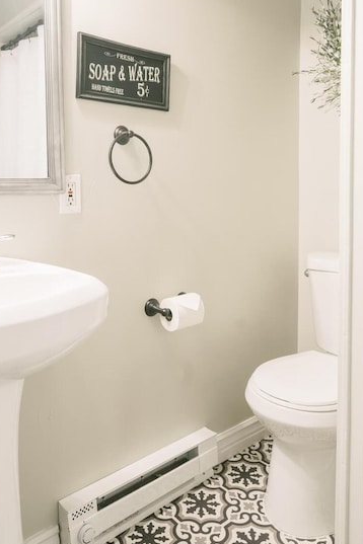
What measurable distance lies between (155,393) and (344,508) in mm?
799

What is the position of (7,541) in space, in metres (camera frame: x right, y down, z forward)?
(-0.40, 0.60, 1.09)

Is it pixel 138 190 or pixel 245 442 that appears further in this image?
pixel 245 442

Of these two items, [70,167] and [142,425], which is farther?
[142,425]

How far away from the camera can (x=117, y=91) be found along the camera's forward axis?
4.65 feet

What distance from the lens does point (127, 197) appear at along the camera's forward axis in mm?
1537

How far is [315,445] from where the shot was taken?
1.57 meters

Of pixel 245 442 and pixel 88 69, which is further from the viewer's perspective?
pixel 245 442

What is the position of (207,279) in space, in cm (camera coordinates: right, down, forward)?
(10, 2, 187)

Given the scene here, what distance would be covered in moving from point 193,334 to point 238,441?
0.58m

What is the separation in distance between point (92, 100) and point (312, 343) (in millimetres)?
1611

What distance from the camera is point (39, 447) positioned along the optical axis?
146cm

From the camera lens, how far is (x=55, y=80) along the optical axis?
4.16 ft

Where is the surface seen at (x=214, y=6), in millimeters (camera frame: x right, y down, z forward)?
(136, -1091, 1667)

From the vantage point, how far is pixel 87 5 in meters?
1.31

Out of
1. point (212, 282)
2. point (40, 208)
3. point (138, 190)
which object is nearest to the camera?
point (40, 208)

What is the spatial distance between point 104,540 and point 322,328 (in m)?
1.11

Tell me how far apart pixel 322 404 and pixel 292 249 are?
0.93m

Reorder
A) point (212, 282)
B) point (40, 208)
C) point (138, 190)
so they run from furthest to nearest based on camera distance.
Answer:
point (212, 282), point (138, 190), point (40, 208)

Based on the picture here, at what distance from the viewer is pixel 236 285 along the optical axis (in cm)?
200

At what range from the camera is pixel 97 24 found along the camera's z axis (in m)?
1.35

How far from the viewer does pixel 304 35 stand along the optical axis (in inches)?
81.2

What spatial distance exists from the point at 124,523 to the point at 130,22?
1721 millimetres
